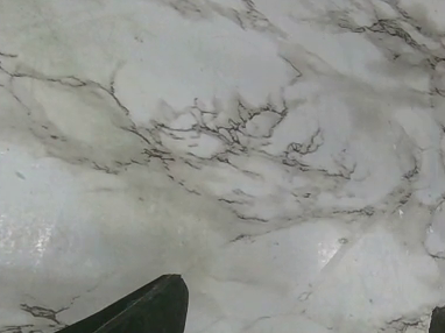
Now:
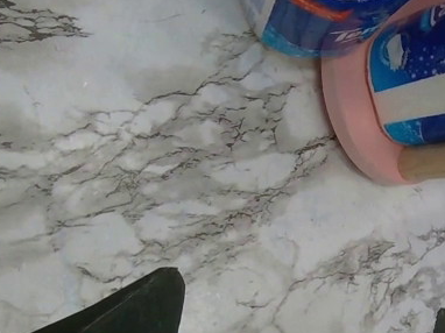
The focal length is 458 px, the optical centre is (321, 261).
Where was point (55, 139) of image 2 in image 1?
[441, 36]
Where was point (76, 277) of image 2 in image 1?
[439, 132]
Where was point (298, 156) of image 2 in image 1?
out of view
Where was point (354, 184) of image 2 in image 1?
out of view
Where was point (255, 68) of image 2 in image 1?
out of view
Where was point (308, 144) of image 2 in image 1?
out of view
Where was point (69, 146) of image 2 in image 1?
out of view
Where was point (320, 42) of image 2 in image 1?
out of view
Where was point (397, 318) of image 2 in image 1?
out of view
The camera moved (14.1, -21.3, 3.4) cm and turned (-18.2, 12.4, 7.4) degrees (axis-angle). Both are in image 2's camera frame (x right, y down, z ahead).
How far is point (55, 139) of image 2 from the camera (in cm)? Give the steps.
Same point in image 1: (441, 36)
Lens distortion: small
With the camera's turn undone = (441, 36) rotated by (18.2, -12.4, -7.4) degrees = (309, -187)
Parallax in y = -187 − 139 = -326 px
Pixels from centre = -187 − 261 = -448 px
Depth = (focal length × move down − pixels from centre × move ahead) / parallax = (458 × (-21.3) − (-448) × 3.4) / (-326) = (-9755.4 − (-1523.2)) / (-326) = -8232.2 / (-326) = 25.3 cm
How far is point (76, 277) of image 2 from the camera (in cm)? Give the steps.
Same point in image 1: (439, 132)
Lens distortion: small
With the camera's turn undone = (439, 132) rotated by (18.2, -12.4, -7.4) degrees = (317, -50)
Parallax in y = -50 − 277 = -327 px
Pixels from centre = -50 − 261 = -311 px
Depth = (focal length × move down − pixels from centre × move ahead) / parallax = (458 × (-21.3) − (-311) × 3.4) / (-327) = (-9755.4 − (-1057.4)) / (-327) = -8698 / (-327) = 26.6 cm
